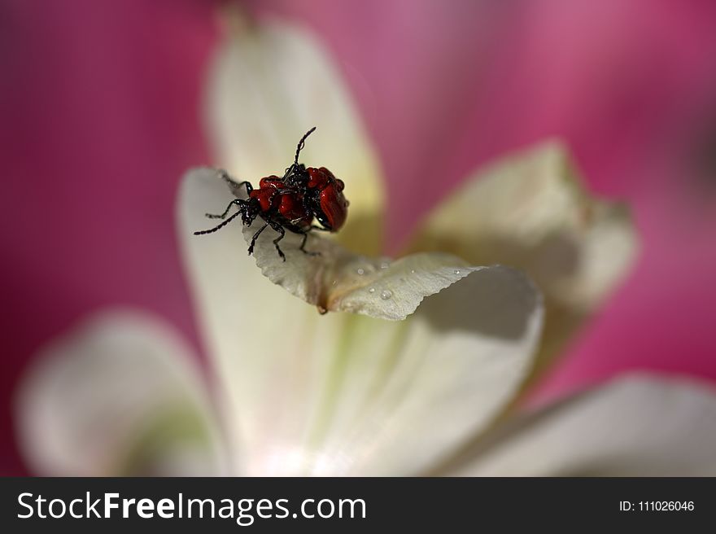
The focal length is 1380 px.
Relative to the camera, the mating beetle pair at (290,203) sits at a depth of 101 mm.
The camera sees the spot at pixel (194,438) at a depth of 144 mm.
The scene depth at the spot at pixel (294,420) is 119 mm.
Seen from the camera, the spot at pixel (430,424) lies at a depth of 116 mm.
In the real scene, the mating beetle pair at (290,203) and the spot at pixel (294,420) are separated by 25 mm, point to point.
